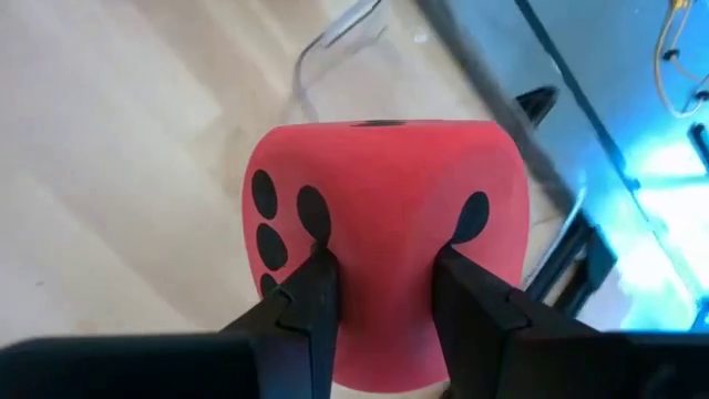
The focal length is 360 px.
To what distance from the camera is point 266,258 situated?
0.440ft

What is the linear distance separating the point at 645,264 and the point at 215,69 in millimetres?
636

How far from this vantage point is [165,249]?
293 mm

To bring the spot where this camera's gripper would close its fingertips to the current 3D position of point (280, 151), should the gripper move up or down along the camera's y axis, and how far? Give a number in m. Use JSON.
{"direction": "up", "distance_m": 0.034}

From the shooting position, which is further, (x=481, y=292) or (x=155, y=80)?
(x=155, y=80)

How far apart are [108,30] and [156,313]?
0.230 metres

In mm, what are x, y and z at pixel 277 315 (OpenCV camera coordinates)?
(-13, 20, 63)

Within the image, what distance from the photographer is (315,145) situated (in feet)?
0.349

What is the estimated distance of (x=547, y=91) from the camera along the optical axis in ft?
1.407

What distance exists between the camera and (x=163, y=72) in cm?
29.8

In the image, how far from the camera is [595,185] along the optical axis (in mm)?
495

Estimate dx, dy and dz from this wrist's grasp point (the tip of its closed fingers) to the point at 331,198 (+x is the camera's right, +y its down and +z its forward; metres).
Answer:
(-0.016, -0.019, -0.011)

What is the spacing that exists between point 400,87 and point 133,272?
30.5 cm

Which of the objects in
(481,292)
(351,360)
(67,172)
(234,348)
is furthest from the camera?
(67,172)

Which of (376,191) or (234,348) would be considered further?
(376,191)

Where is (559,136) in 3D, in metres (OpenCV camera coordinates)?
(0.276, -0.084, 0.471)

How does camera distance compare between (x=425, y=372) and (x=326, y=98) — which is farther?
(x=326, y=98)

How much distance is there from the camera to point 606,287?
49.2 cm

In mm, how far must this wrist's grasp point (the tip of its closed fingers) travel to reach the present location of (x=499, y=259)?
45

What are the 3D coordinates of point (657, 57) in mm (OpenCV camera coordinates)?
(479, -224, 556)

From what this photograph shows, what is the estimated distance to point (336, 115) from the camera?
35.5 cm

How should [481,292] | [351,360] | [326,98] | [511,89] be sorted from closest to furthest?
[481,292]
[351,360]
[326,98]
[511,89]

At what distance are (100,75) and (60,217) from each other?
0.114 metres

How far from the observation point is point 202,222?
1.000 ft

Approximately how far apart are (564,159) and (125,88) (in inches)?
19.73

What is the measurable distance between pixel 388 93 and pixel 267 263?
28.7cm

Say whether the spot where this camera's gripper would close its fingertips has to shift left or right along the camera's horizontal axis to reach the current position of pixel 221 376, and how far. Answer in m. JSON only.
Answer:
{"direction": "left", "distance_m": 0.024}
